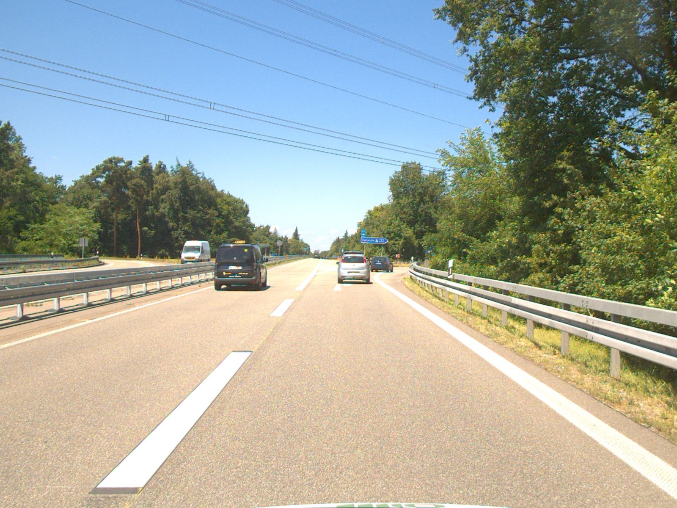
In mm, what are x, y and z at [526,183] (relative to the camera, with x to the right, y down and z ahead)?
(5883, -2114, 21232)

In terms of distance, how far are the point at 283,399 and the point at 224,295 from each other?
17774 millimetres

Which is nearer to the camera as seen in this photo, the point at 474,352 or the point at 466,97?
the point at 474,352

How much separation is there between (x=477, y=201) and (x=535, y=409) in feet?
87.8

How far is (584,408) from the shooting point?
267 inches

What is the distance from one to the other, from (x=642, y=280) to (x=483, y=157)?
2321 cm

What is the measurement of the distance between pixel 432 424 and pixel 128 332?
8.44m

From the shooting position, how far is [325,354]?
33.8ft

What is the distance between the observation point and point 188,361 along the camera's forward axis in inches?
380

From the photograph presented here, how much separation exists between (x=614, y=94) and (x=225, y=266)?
15752 mm

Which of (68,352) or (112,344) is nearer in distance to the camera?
(68,352)

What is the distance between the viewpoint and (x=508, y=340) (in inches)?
483

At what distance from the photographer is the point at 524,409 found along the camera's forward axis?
6.72 m

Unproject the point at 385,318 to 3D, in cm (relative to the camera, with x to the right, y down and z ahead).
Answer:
(112, 145, 1619)

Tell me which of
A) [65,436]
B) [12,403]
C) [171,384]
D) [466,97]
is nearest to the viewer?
[65,436]

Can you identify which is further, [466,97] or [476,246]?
[476,246]

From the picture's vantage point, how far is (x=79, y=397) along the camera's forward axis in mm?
7326

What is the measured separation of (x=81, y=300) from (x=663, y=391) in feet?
56.2

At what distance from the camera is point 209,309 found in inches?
723

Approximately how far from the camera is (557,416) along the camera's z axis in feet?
21.1

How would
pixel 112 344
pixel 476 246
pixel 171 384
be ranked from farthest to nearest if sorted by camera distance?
pixel 476 246, pixel 112 344, pixel 171 384

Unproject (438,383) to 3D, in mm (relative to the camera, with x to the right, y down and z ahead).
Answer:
(1205, 1477, 8159)

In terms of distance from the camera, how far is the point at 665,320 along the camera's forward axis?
7717 mm
